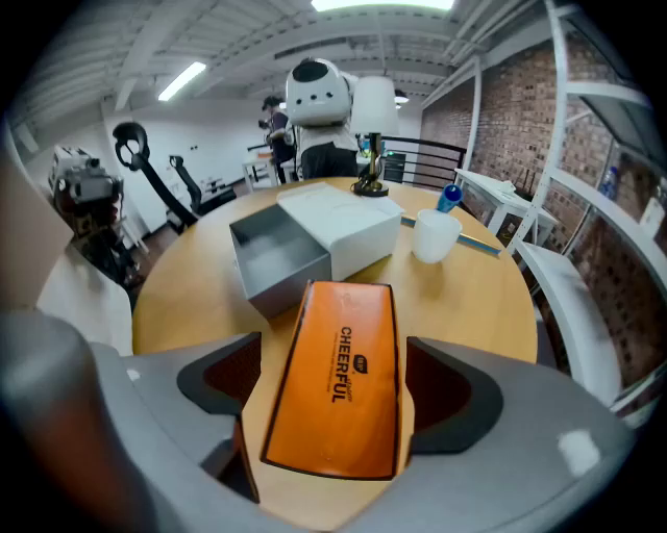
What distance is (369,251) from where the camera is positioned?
0.253m

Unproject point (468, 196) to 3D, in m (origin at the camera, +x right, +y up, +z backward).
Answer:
(1.987, 0.983, -1.811)

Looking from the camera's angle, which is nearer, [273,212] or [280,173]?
[273,212]

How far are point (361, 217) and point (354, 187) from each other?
0.345m

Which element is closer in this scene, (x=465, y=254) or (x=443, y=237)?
(x=443, y=237)

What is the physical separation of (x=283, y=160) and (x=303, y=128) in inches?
29.89

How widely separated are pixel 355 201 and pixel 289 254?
0.168m

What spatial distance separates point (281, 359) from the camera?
0.172 m

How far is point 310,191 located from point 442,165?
2987 millimetres

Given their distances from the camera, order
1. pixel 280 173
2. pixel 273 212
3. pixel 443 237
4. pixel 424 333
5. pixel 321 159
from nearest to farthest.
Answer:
pixel 424 333, pixel 443 237, pixel 273 212, pixel 321 159, pixel 280 173

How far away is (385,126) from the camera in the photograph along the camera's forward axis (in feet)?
1.116

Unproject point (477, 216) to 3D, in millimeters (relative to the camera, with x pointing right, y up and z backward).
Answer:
(1970, 638, -1669)

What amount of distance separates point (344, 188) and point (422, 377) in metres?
0.631

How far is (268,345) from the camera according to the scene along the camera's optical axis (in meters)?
0.185

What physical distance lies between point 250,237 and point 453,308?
0.432 meters

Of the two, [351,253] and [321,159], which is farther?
[321,159]

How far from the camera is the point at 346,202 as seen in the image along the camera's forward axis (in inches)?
11.57

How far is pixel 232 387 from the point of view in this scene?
64 mm

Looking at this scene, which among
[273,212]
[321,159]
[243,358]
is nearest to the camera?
[243,358]

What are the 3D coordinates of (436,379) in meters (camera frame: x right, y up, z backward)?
(0.052, -0.060, -0.061)

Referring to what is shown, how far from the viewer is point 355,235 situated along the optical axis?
21.7 centimetres

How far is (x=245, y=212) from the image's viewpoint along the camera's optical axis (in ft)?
1.561

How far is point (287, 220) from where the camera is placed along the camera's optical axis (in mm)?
373
